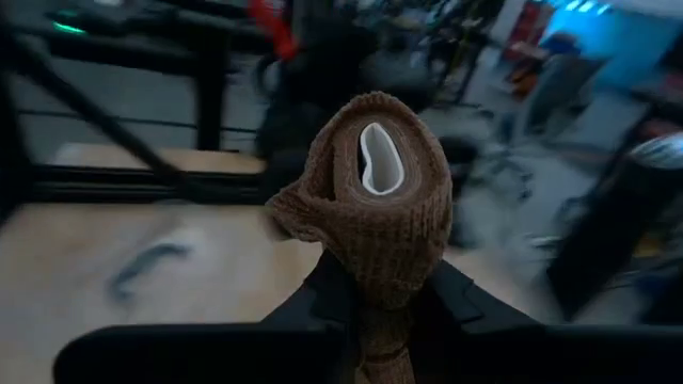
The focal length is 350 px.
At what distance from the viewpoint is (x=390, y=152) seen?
0.09 meters

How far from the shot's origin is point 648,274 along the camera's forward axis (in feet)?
6.41

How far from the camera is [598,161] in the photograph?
3.69 m

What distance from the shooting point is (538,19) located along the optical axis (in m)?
4.48

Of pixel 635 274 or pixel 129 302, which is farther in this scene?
pixel 635 274

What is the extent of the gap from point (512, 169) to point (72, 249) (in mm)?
3049

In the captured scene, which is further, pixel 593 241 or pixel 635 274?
pixel 635 274

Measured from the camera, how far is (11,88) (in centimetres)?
41.0

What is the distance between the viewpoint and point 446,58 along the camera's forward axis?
4.24 metres

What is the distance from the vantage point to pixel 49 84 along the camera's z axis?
416 millimetres

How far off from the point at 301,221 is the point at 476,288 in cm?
4.6

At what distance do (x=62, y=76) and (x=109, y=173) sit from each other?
0.17 m

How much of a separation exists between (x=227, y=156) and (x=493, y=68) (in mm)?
4769

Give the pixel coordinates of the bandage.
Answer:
(372, 203)

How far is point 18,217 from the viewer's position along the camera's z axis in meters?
0.46

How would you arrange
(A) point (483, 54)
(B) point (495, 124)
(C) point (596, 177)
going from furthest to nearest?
1. (A) point (483, 54)
2. (C) point (596, 177)
3. (B) point (495, 124)

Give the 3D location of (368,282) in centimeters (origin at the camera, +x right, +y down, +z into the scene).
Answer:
(0.6, 2.1, 8.1)

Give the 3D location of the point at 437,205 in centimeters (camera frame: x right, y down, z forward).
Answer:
(2.1, 0.3, 7.8)
